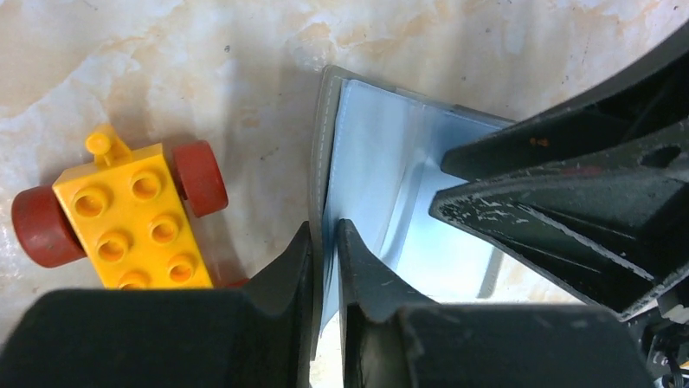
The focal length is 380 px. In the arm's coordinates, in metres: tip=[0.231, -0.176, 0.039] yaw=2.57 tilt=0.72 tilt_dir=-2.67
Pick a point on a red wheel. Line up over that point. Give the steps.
Red wheel: at (48, 240)
Where the gripper would land: (307, 211)
Error right in the image ~ -0.091 m
Error up in the image ~ 0.010 m (measured parallel to the ground, though from here the point appears below the landing spot)
Image right, in the arm's axes = (cos(yaw), sin(yaw)) = (cos(2.57), sin(2.57)) = (-0.841, 0.541)
Image up, in the arm's axes = (-sin(yaw), cos(yaw)) = (-0.541, -0.841)
Move = error right * image right + error up * image up = -0.091 * (-0.841, 0.541) + 0.010 * (-0.541, -0.841) = (0.071, -0.058) m
Goal = tip + move = (0.231, -0.176) + (0.071, -0.058) = (0.302, -0.234) m
Distance to move = sqrt(0.071**2 + (-0.058)**2) = 0.092 m
Lined up already (within 0.02 m)? 0.092 >= 0.02, so no
